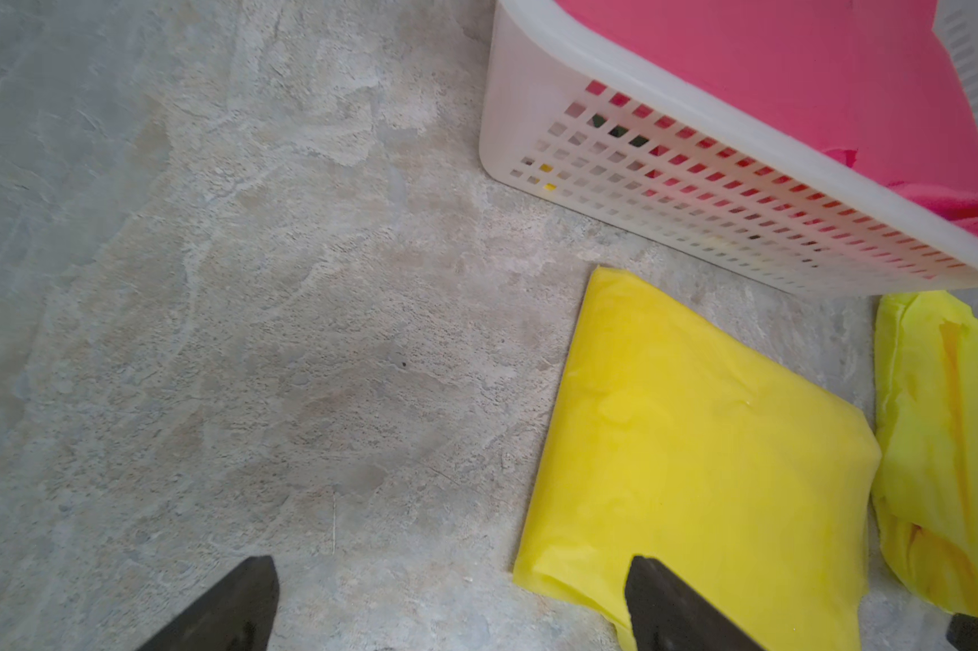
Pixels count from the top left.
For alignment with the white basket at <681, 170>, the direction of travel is right.
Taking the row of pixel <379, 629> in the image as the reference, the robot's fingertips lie above it.
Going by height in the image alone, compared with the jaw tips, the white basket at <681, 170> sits higher.
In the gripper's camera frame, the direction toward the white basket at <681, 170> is up.
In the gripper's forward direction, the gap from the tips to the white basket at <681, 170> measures 120 mm.
